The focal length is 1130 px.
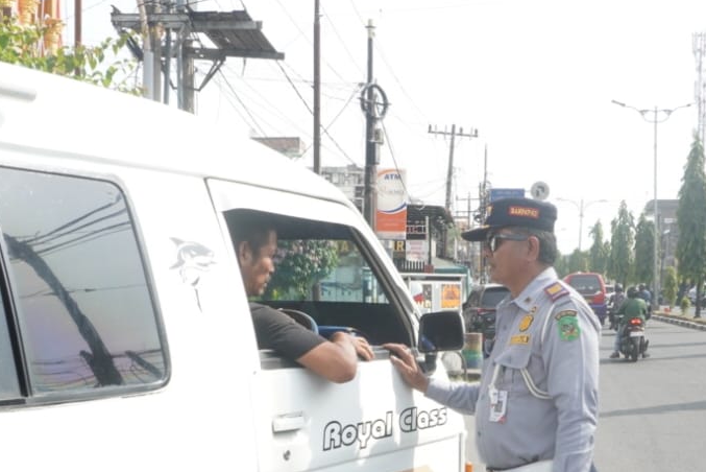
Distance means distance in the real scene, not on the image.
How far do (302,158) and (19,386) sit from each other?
141 ft

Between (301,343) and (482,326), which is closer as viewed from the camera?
(301,343)

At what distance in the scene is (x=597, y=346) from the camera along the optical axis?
3.32 m

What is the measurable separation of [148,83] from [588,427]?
43.0 ft

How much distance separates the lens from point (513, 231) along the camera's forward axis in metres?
3.73

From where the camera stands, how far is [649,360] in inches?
972

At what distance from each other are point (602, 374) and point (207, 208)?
19.4 meters

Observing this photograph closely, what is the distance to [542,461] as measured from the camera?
11.5 feet

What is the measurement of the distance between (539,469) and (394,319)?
42.7 inches

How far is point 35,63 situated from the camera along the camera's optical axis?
880cm

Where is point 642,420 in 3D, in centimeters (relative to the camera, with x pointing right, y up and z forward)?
(348, -220, 1327)

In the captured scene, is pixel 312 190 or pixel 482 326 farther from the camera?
pixel 482 326

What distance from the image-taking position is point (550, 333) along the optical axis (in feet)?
11.6

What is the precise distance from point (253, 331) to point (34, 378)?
2.59 ft

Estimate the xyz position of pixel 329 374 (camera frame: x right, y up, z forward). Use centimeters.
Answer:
(-7, -41, 331)

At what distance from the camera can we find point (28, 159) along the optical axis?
267 cm

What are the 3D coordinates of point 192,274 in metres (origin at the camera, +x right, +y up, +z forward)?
(-0.42, -0.10, 3.02)

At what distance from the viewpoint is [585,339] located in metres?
3.50

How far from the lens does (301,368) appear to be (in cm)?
330

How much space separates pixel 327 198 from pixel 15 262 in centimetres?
153
